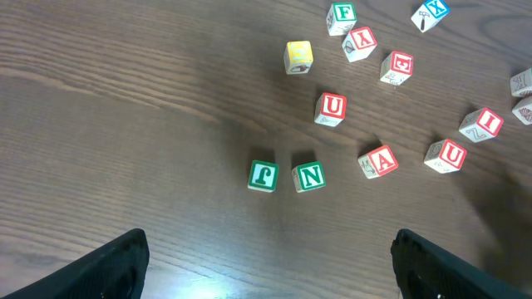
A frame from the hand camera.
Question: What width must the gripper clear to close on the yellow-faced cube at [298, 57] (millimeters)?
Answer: around 37 millimeters

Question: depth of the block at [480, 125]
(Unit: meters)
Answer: around 0.345 meters

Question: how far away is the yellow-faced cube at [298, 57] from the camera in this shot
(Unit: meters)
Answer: around 0.346 meters

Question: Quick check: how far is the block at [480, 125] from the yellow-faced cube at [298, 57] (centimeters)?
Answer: around 25.2 centimeters

